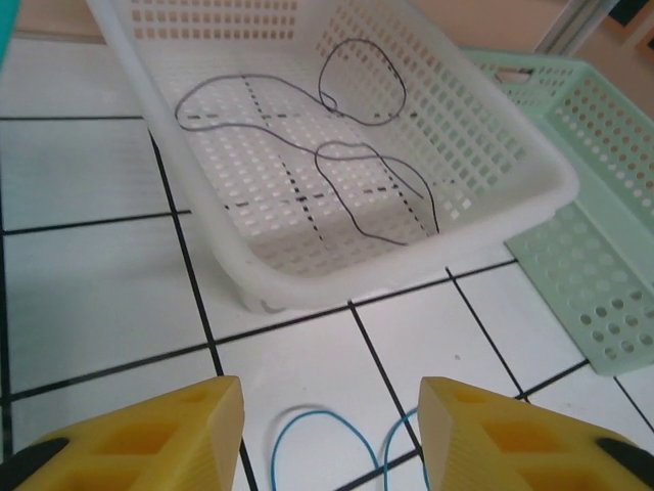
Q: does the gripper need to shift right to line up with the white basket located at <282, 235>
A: no
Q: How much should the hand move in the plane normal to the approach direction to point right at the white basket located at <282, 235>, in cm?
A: left by 3.4 centimetres; down by 5.2 centimetres
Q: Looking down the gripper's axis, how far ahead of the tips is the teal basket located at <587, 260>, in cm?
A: 20.5 centimetres
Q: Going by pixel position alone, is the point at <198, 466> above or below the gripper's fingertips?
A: below
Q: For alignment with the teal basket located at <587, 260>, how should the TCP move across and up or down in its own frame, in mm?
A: right by 199 millimetres; down by 74 millimetres
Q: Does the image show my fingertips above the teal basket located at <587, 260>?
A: no
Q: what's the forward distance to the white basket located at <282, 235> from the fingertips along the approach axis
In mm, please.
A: 201 millimetres
